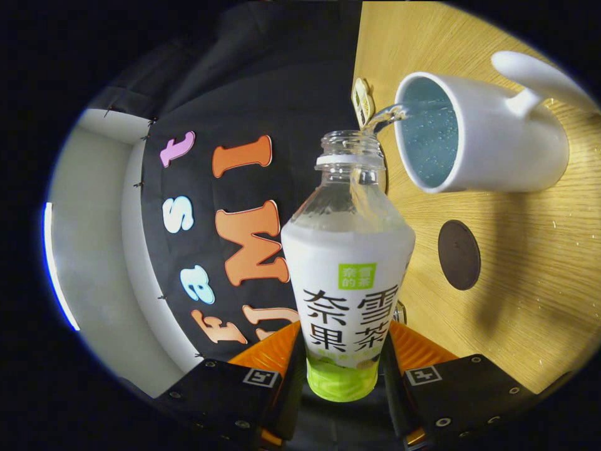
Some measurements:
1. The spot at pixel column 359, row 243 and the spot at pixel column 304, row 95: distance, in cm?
100
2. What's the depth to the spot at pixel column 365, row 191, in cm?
8
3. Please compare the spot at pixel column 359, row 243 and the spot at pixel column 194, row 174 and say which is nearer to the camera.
spot at pixel column 359, row 243
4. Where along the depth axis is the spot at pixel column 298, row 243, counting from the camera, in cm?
8
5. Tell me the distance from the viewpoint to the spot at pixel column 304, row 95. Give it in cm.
78
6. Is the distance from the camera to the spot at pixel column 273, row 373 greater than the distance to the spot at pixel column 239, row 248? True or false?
False.
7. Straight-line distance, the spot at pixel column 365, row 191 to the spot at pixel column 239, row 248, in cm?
84
